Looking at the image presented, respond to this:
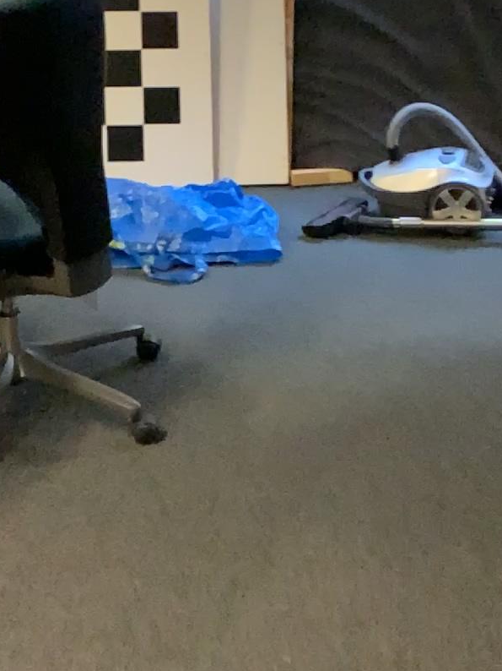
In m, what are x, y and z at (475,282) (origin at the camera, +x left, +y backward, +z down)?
(-0.61, -3.60, -0.14)

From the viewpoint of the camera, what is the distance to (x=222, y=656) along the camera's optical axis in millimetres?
2278

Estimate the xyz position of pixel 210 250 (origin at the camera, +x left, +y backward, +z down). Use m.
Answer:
(0.11, -3.75, -0.24)

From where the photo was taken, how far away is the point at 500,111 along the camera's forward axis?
4.33m

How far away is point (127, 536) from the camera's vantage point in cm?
260

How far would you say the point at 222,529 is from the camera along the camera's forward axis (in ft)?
8.57

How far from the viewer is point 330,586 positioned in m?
2.44

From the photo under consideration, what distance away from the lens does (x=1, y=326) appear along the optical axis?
311 centimetres

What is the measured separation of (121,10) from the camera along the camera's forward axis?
164 inches

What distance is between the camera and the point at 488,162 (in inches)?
170

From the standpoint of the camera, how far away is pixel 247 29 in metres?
4.27
